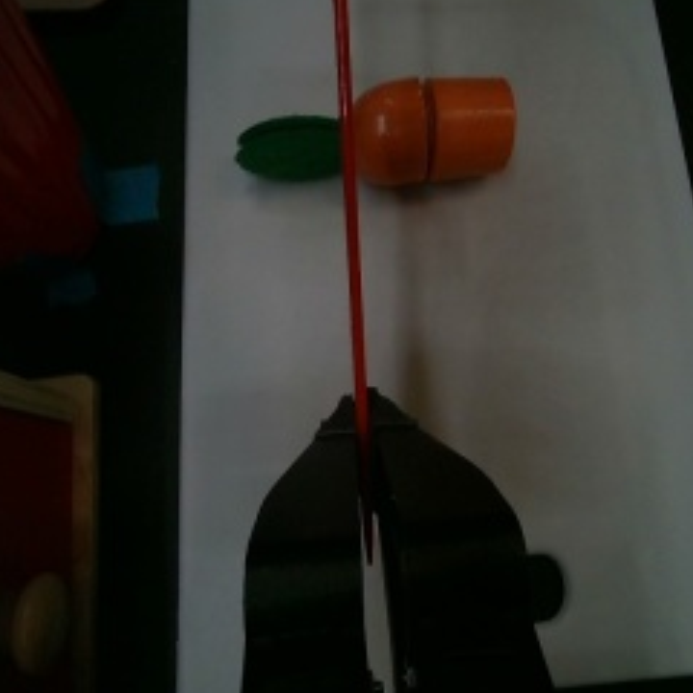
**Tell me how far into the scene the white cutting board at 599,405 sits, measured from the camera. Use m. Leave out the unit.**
0.233

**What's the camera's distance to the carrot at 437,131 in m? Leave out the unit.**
0.219

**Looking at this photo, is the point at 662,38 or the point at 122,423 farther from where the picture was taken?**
point at 662,38

